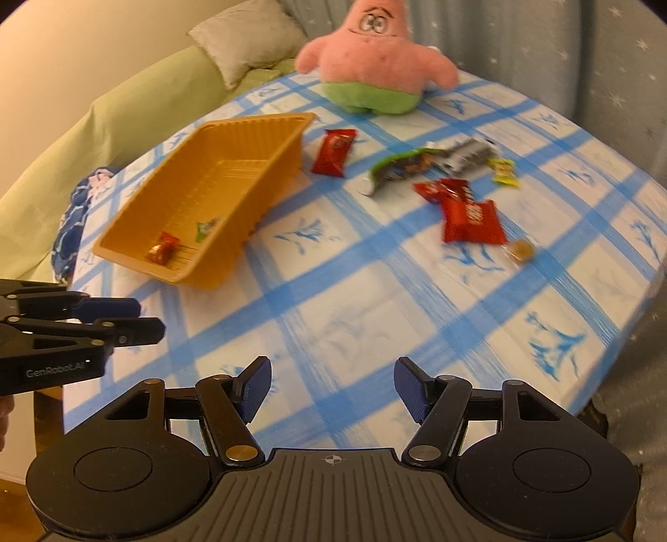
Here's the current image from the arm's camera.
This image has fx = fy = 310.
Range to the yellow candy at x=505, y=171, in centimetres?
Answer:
30
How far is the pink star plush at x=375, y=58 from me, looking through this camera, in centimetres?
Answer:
33
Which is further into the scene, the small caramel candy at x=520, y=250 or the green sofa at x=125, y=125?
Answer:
green sofa
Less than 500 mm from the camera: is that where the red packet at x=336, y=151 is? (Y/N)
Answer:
Y
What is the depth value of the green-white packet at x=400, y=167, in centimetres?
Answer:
31
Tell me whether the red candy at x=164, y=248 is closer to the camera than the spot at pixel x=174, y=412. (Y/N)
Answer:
N
